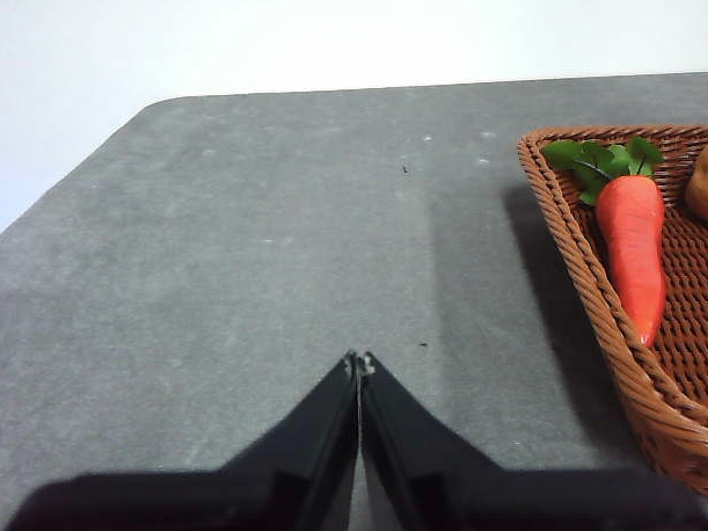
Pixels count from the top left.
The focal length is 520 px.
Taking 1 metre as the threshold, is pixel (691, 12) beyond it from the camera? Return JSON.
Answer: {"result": false}
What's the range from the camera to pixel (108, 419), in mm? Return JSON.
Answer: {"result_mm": 269}
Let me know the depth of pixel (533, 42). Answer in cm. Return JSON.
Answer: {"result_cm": 69.8}
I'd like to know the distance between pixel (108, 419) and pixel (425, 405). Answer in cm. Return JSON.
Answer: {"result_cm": 16.1}
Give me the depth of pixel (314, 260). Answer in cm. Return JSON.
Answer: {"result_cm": 37.9}
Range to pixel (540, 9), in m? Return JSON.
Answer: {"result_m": 0.676}
